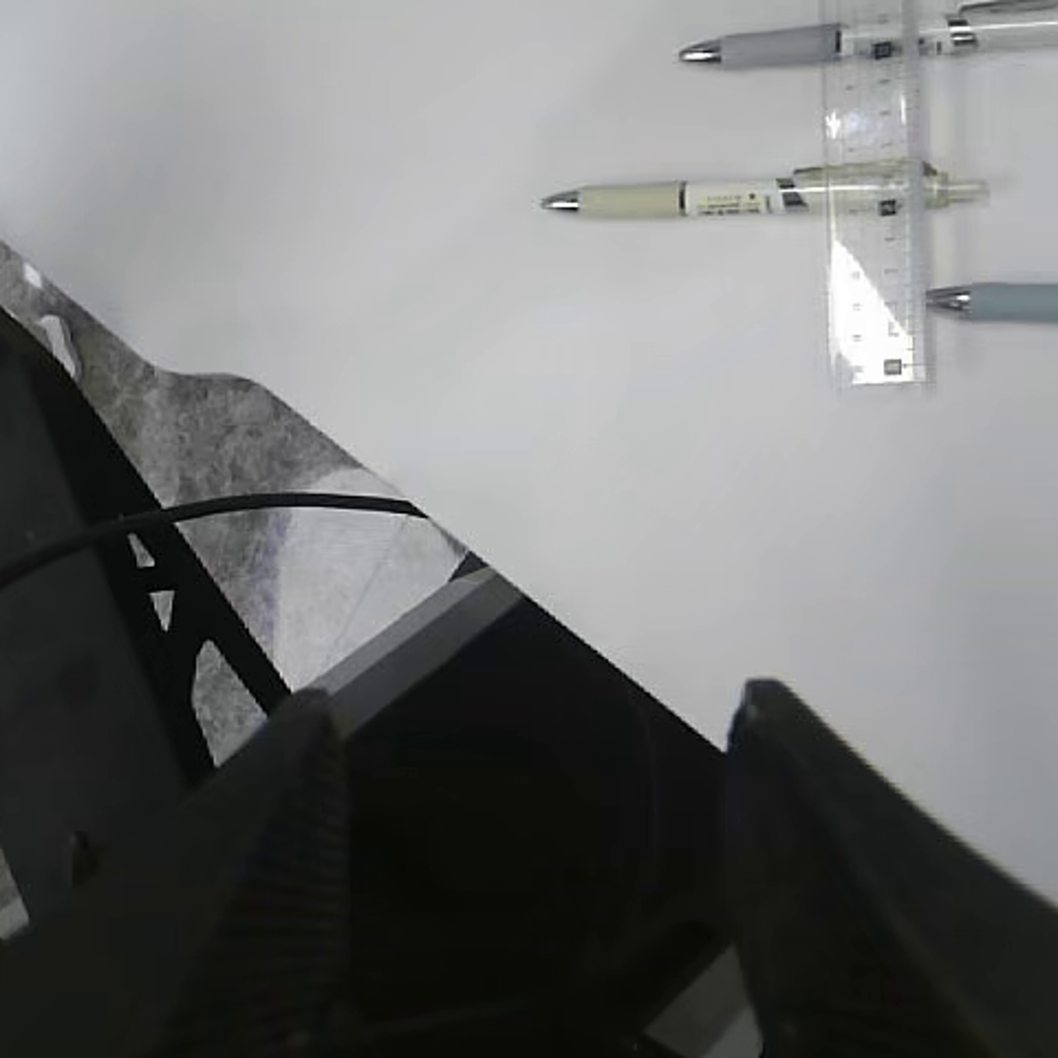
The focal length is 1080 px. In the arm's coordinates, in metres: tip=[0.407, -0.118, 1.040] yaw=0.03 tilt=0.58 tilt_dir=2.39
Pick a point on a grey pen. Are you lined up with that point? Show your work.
Grey pen: pixel (984, 303)
Spot straight below the gripper: (842, 545)
Gap right in the image ≈ 0.042 m
Gap up in the image ≈ 0.077 m
Image right, in the arm's axes = (cos(yaw), sin(yaw)) = (cos(0.03), sin(0.03)) = (1.000, 0.030)
Image up, in the arm's axes = (-sin(yaw), cos(yaw)) = (-0.030, 1.000)
Move = gap right × image right + gap up × image up = 0.042 × (1.000, 0.030) + 0.077 × (-0.030, 1.000) = (0.040, 0.078) m
Target = tip + move = (0.407, -0.118) + (0.040, 0.078) = (0.447, -0.040) m
Length of the move = √(0.040² + 0.078²) = 0.088 m
Lined up (within 0.02 m)? 0.088 ≥ 0.02, so no
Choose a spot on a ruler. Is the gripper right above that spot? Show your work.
Ruler: pixel (876, 281)
Spot straight below the gripper: (842, 545)
Gap right in the image ≈ 0.011 m
Gap up in the image ≈ 0.086 m
Image right, in the arm's axes = (cos(yaw), sin(yaw)) = (cos(0.03), sin(0.03)) = (1.000, 0.030)
Image up, in the arm's axes = (-sin(yaw), cos(yaw)) = (-0.030, 1.000)
Move = gap right × image right + gap up × image up = 0.011 × (1.000, 0.030) + 0.086 × (-0.030, 1.000) = (0.008, 0.086) m
Target = tip + move = (0.407, -0.118) + (0.008, 0.086) = (0.415, -0.032) m
Length of the move = √(0.008² + 0.086²) = 0.086 m
Lined up (within 0.02 m)? 0.086 ≥ 0.02, so no
